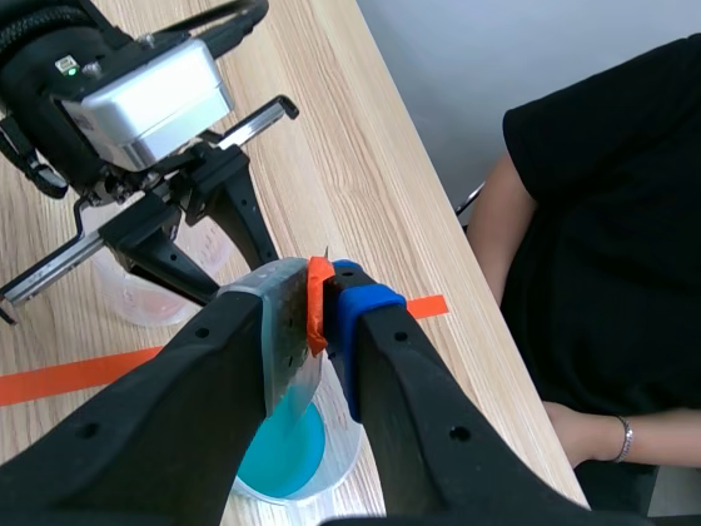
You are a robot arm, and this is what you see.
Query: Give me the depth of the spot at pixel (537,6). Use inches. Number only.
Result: 28.7
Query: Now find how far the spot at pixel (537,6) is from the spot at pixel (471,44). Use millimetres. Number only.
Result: 114
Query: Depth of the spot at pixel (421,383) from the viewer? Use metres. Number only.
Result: 0.075
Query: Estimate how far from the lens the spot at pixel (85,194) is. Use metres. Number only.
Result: 0.227
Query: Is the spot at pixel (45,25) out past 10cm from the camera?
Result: Yep
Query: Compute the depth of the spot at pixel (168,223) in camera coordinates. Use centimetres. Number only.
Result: 22.2
